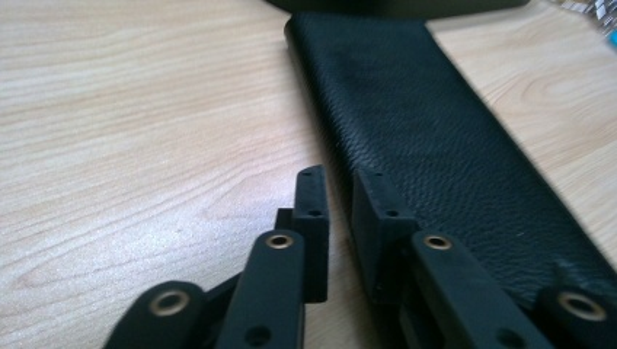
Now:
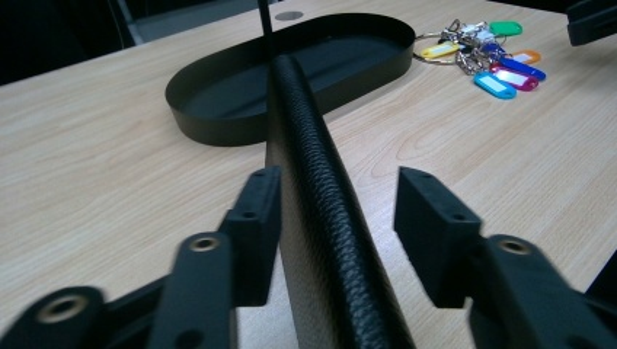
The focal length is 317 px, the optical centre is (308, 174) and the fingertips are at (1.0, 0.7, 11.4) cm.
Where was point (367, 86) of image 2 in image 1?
[483, 5]
